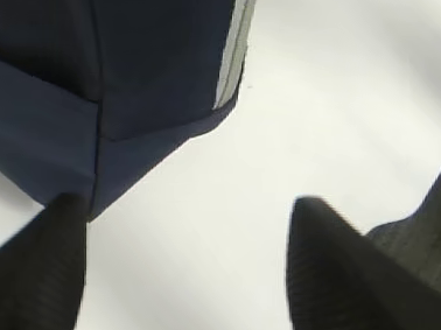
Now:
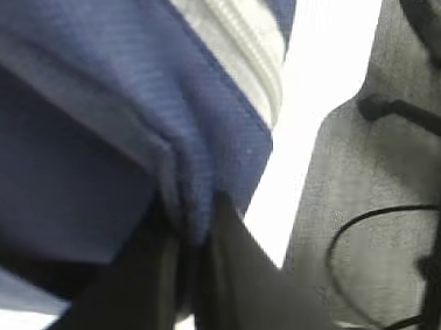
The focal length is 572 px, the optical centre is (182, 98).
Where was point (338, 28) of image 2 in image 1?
[411, 158]
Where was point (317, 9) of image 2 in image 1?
[397, 138]
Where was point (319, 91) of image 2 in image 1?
[376, 204]
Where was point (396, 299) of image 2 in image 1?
out of view
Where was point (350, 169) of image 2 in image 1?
out of view
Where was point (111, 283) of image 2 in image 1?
on the gripper
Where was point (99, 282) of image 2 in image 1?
on the gripper
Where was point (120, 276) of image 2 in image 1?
on the gripper
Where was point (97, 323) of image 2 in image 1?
on the gripper
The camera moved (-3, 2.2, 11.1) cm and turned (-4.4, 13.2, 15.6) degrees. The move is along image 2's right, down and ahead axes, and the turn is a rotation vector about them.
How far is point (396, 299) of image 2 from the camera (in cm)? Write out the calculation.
In image 1: out of view, so can't triangulate
Estimated depth ≈ 116.0 cm
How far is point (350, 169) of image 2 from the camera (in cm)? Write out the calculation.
In image 1: out of view, so can't triangulate
Estimated depth ≈ 122.8 cm
